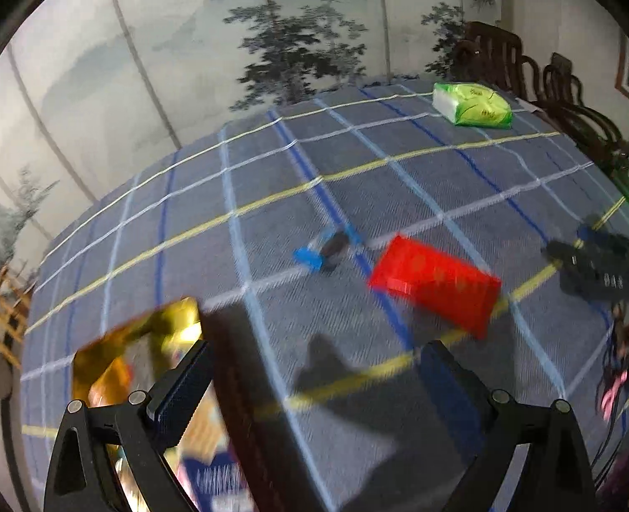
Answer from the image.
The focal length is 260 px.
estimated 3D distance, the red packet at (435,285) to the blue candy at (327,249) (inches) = 3.8
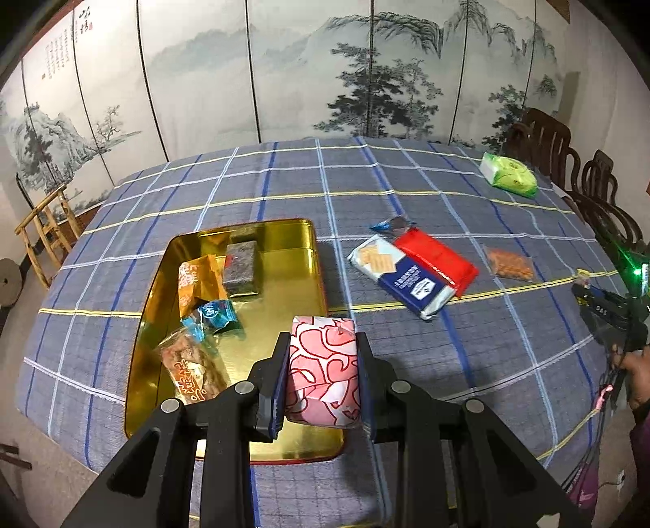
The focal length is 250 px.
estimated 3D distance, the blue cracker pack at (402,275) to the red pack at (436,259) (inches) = 2.3
